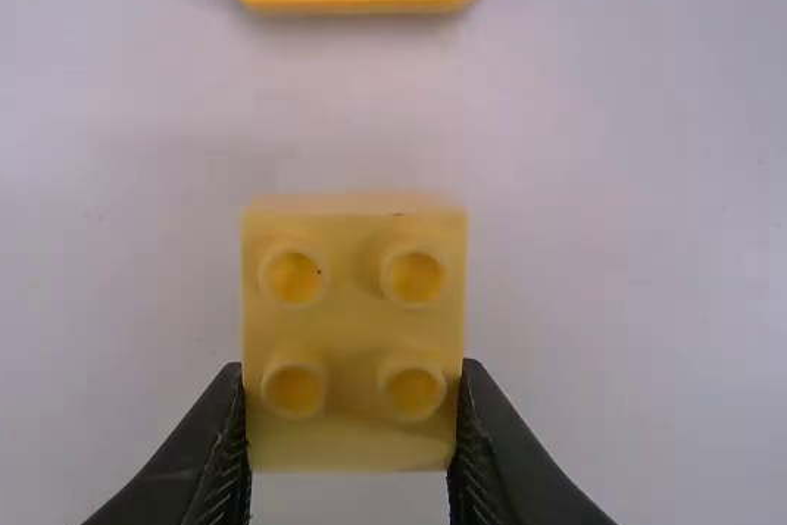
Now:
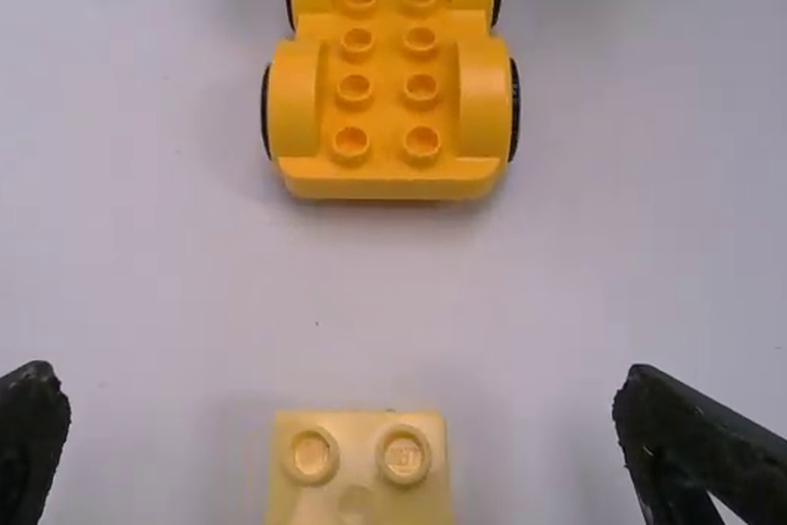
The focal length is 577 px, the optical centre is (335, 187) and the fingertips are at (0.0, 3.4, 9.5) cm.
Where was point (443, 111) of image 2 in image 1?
out of view
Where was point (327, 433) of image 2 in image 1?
[317, 236]
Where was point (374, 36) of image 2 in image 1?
out of view
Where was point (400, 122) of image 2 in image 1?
out of view
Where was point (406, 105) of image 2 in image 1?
out of view
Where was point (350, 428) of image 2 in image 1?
[347, 231]
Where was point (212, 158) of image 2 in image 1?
out of view
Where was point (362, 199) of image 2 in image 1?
[328, 14]
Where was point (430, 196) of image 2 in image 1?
[407, 11]
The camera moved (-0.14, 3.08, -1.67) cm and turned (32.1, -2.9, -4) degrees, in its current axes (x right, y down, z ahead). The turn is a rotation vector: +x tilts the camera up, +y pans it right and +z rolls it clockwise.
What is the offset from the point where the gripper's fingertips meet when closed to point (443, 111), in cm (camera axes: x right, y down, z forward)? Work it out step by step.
Match in image 1: out of view, so can't triangulate
Depth ≈ 13.6 cm
Right of the camera = (x - centre x) · depth / focal length = (443 - 335) · 13.6 / 577 = 2.5 cm
Down from the camera = (y - centre y) · depth / focal length = (111 - 187) · 13.6 / 577 = -1.8 cm
Offset = (right, down, depth) - fingertips = (2.5, -1.8, 13.6) - (0.0, 3.4, 9.5) = (2.5, -5.2, 4.1) cm
Between the fingers? no
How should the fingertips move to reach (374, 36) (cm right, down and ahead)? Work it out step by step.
Match in image 1: out of view, so can't triangulate
Depth ≈ 14.7 cm
Right of the camera = (x - centre x) · depth / focal length = (374 - 335) · 14.7 / 577 = 1.0 cm
Down from the camera = (y - centre y) · depth / focal length = (36 - 187) · 14.7 / 577 = -3.8 cm
Offset = (right, down, depth) - fingertips = (1.0, -3.8, 14.7) - (0.0, 3.4, 9.5) = (1.0, -7.2, 5.2) cm
Between the fingers? no
